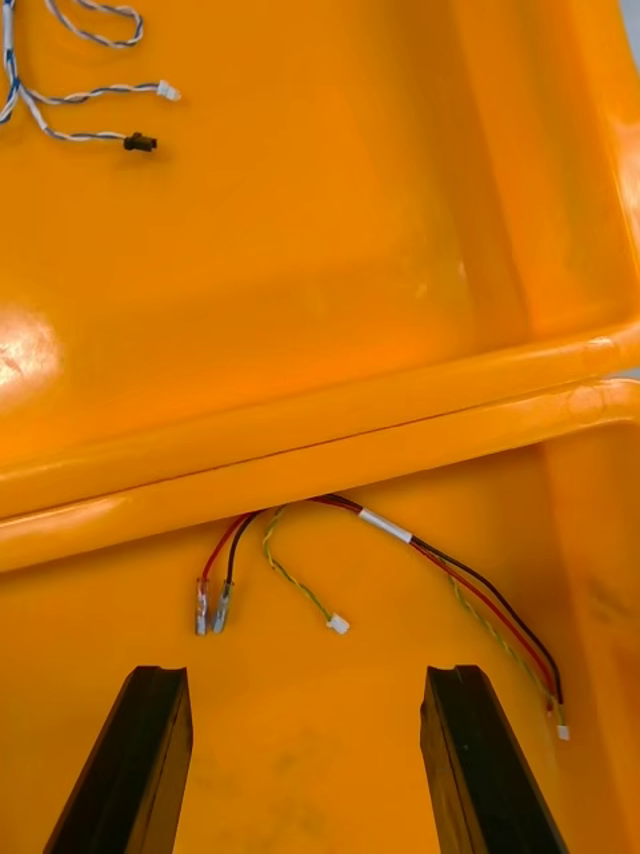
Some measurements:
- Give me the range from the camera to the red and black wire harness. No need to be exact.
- 23cm
